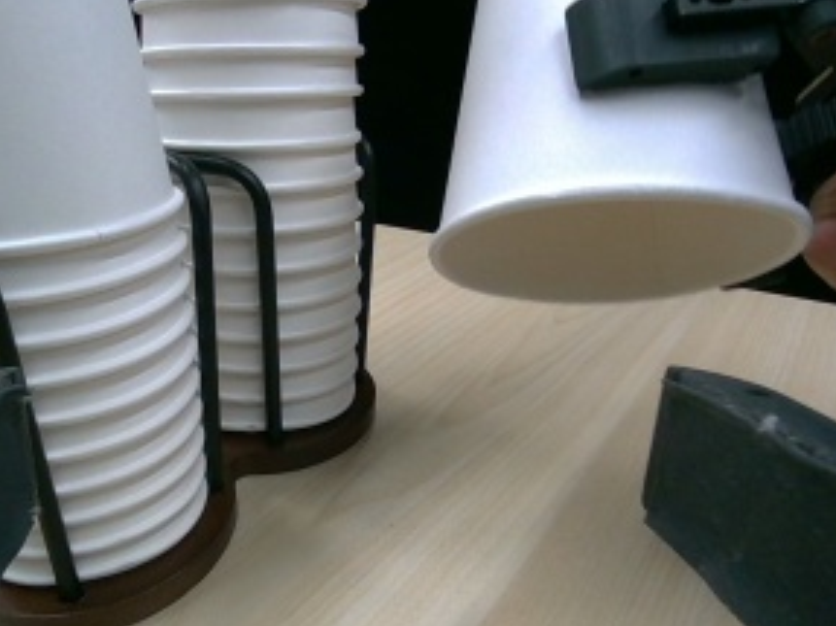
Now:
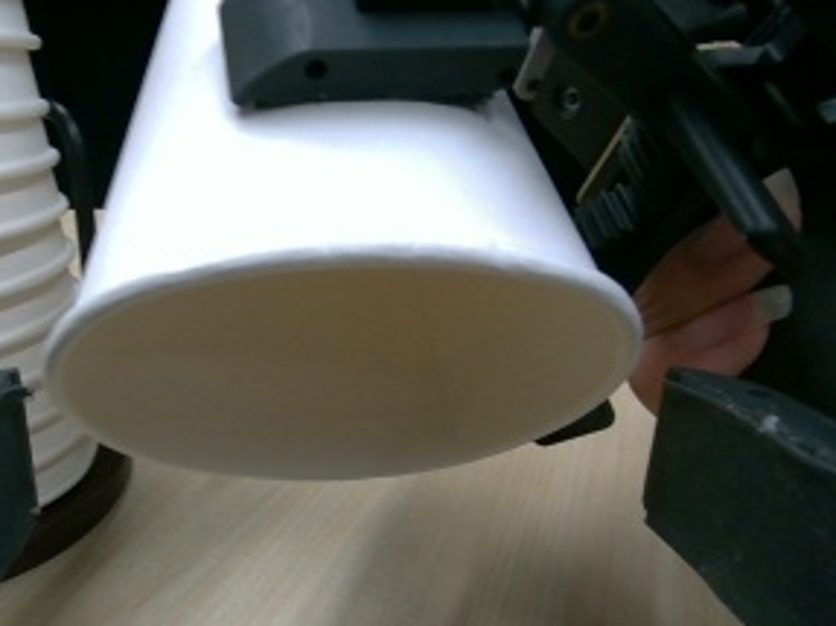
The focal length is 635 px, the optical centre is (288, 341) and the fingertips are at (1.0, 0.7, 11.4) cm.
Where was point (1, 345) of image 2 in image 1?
[318, 300]
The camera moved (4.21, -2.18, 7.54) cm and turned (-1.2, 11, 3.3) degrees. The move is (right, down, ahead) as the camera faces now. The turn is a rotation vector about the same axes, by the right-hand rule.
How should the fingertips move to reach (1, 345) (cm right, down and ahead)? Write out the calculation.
Match in image 1: (318, 300)
Lens distortion: small
Without the rotation = (318, 300) rotated by (1.2, -11, -3.3) degrees = (193, 288)
Disparity in x = 193 - 1 = 192 px
Pixels from centre = 193 - 288 = -95 px
Depth = (focal length × move right - pixels from centre × move ahead) / disparity = (635 × 4.21 - (-95) × 7.54) / 192 = (2673.35 - (-716.3)) / 192 = 3389.65 / 192 = 17.7 cm
Right of the camera = (x - centre x) × depth / focal length = (1 - 288) × 17.7 / 635 = -8.0 cm
Down from the camera = (y - centre y) × depth / focal length = (345 - 341) × 17.7 / 635 = 0.1 cm
Offset = (right, down, depth) - fingertips = (-8.0, 0.1, 17.7) - (1.0, 0.7, 11.4) = (-9.0, -0.6, 6.3) cm
If I closed now, would that point be between the fingertips? no
